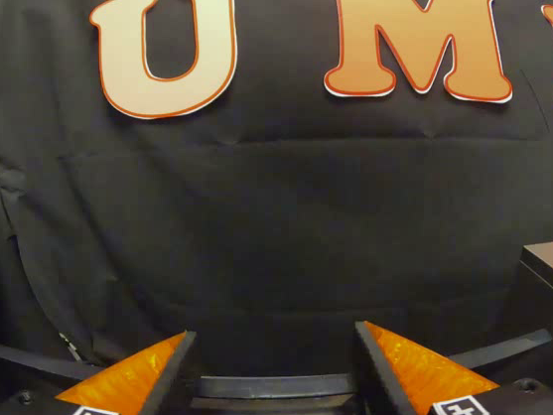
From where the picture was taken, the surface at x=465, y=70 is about 43 centimetres away.
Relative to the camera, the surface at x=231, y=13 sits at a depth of 43 centimetres.
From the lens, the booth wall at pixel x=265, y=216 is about 54 centimetres away.
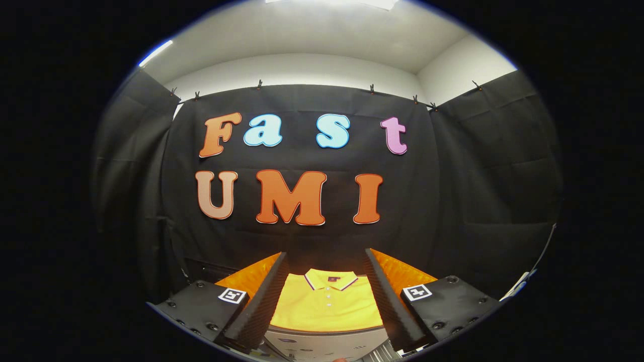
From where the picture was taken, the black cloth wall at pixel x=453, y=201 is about 87 centimetres away.
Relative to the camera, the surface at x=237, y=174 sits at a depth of 79 centimetres.
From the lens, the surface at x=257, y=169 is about 81 centimetres away.
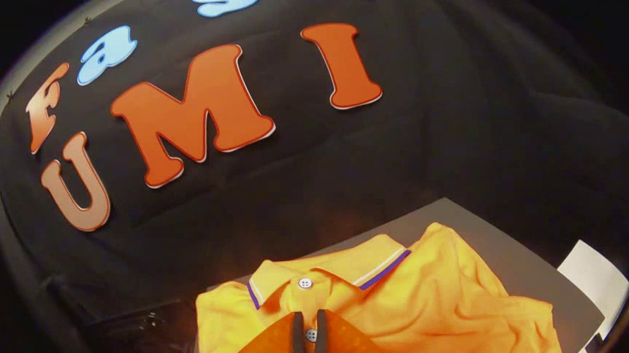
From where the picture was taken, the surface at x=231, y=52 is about 48 centimetres away.
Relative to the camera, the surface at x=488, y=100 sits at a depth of 71 centimetres.
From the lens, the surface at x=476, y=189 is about 79 centimetres away.
